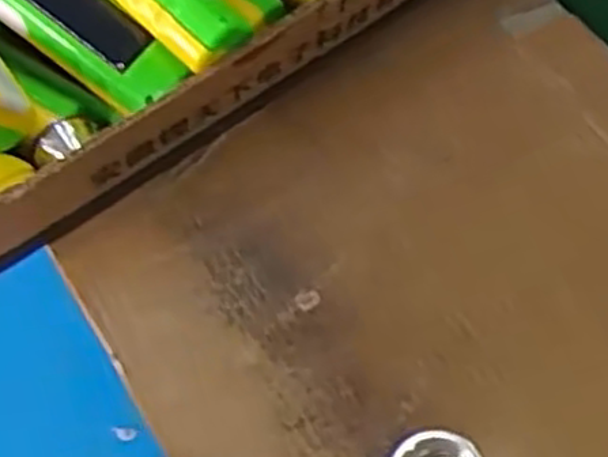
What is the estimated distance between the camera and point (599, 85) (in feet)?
1.807

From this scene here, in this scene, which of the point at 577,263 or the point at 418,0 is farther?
the point at 418,0

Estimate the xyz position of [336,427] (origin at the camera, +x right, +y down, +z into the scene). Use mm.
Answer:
(16, 95, 463)

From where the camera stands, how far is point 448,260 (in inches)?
19.97

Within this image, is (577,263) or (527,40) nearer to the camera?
(577,263)

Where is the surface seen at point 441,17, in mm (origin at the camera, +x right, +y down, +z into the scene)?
(84, -129, 582)

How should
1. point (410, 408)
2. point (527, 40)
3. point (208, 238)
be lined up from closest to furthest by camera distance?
point (410, 408) → point (208, 238) → point (527, 40)

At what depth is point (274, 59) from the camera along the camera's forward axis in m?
0.508

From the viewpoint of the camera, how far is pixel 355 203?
20.51 inches

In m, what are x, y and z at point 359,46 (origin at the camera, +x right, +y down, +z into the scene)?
(0.033, -0.107, 0.564)

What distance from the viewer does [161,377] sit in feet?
1.556

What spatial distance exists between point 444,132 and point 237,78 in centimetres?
12.5

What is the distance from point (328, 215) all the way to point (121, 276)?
0.374ft

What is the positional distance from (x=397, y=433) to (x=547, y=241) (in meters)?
0.132

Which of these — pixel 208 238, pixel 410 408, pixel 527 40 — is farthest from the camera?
pixel 527 40

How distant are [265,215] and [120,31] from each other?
0.405 feet

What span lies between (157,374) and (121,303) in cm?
4.4

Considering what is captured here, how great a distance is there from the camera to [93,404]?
66.18 inches

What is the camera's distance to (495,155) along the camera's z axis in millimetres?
536

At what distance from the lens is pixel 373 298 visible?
19.50 inches

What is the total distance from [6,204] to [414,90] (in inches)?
9.45

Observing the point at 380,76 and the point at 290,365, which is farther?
the point at 380,76

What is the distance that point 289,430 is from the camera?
18.17 inches
